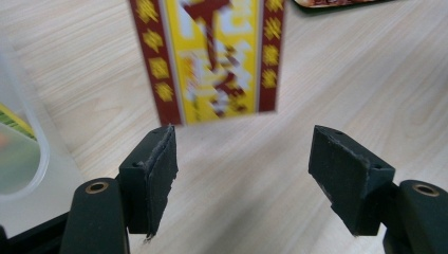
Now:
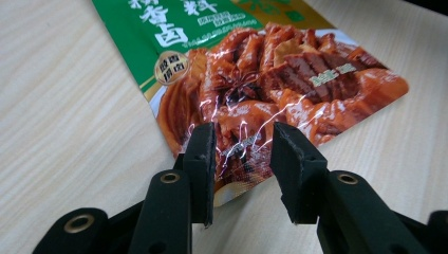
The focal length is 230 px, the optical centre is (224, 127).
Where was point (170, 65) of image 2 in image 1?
out of view
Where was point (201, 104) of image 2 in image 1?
out of view
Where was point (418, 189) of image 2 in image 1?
[430, 25]
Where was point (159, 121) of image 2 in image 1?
out of view
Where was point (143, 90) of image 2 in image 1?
out of view
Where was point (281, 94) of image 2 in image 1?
out of view
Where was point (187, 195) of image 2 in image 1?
on the gripper
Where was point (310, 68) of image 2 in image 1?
out of view
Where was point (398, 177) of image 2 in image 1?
[419, 19]
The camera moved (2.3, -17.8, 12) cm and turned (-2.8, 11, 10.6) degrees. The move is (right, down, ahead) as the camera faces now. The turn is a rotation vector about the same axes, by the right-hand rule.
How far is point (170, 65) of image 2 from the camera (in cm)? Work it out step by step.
Same point in image 1: out of view, so can't triangulate
Depth by eye: about 15.3 cm
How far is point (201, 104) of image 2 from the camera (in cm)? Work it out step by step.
Same point in image 1: out of view, so can't triangulate
Depth by eye: about 13.8 cm
